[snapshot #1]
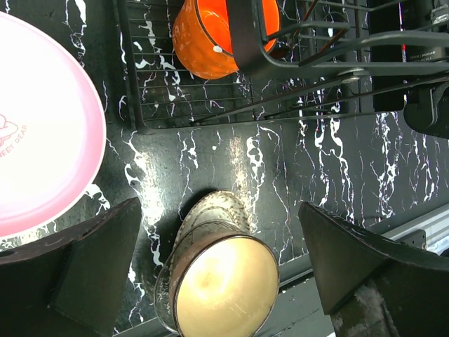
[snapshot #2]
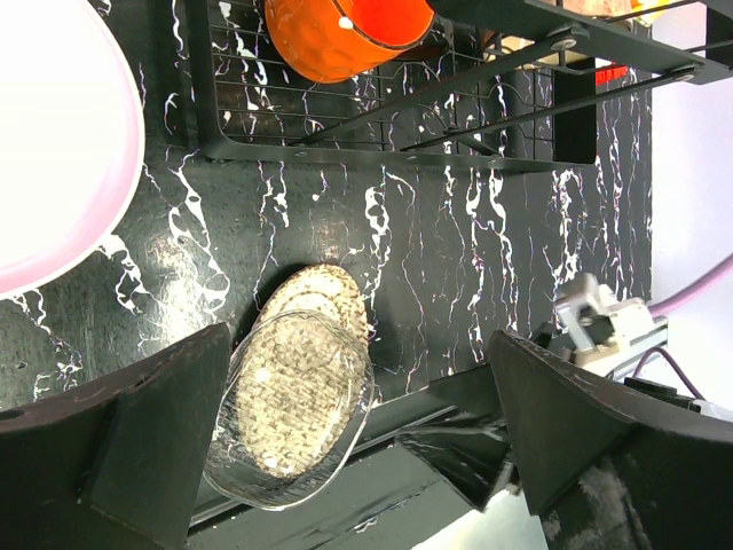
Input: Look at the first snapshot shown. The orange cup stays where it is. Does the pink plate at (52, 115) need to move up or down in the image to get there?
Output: up
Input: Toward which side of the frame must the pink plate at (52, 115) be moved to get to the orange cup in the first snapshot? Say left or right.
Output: right
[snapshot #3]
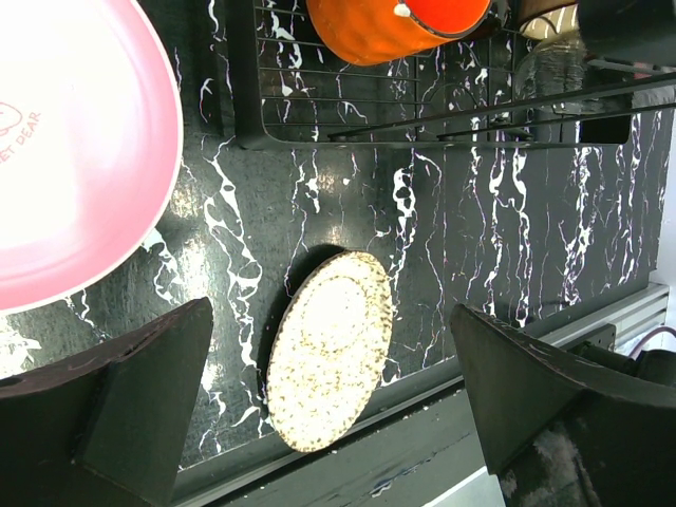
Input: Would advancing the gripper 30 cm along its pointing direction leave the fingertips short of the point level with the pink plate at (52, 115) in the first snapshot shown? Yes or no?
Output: No.
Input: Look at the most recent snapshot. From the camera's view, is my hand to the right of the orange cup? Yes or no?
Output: No.
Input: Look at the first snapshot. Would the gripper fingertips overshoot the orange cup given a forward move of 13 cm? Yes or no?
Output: No.
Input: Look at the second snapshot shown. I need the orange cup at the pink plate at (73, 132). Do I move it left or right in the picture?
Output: left
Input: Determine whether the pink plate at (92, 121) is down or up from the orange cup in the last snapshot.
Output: down
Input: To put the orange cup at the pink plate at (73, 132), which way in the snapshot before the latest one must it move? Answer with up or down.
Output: down
